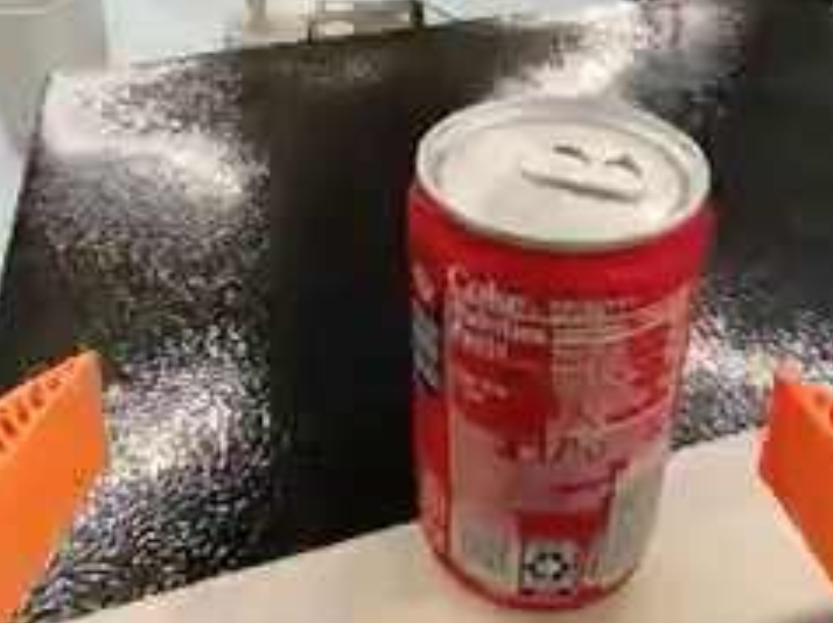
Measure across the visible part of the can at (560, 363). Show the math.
Actual span: about 11.3 cm
Edge pixels: (560, 99), (560, 607)
Apparent span = 607 - 99 = 508 px
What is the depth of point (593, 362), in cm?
15.0
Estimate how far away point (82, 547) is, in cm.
22.3
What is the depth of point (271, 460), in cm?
24.5
